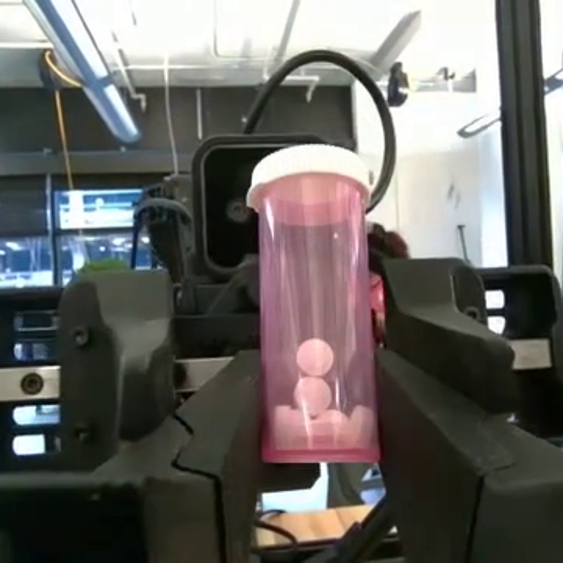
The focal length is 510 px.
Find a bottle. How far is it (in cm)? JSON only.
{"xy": [311, 313], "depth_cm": 9.8}
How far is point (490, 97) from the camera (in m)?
4.418
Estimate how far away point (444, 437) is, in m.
0.067
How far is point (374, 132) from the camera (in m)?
4.581
